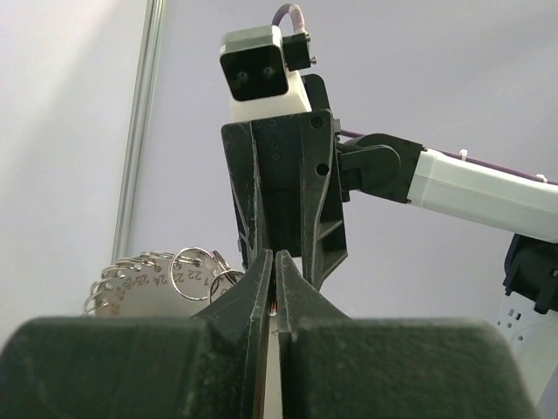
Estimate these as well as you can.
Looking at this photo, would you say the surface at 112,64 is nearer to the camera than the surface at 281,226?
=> no
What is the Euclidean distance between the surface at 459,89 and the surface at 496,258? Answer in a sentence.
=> The distance separating the surface at 459,89 and the surface at 496,258 is roughly 34.2 centimeters.
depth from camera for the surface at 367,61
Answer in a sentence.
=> From the viewpoint of this photo, the surface at 367,61 is 69.4 centimeters away.
